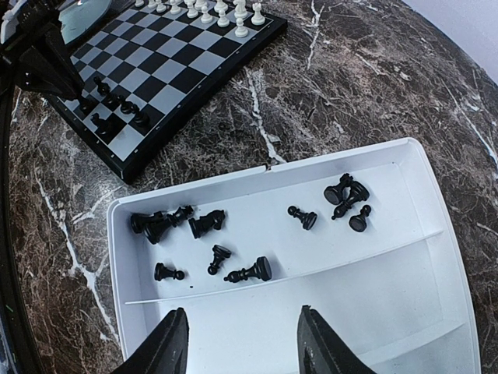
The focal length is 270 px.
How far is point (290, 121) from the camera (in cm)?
26.0
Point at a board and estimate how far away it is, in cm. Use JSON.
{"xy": [166, 60], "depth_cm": 29.2}
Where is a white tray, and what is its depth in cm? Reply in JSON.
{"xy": [387, 286], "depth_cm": 18.9}
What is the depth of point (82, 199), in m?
0.255
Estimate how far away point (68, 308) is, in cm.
21.3
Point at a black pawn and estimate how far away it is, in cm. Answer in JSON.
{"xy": [308, 218], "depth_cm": 20.7}
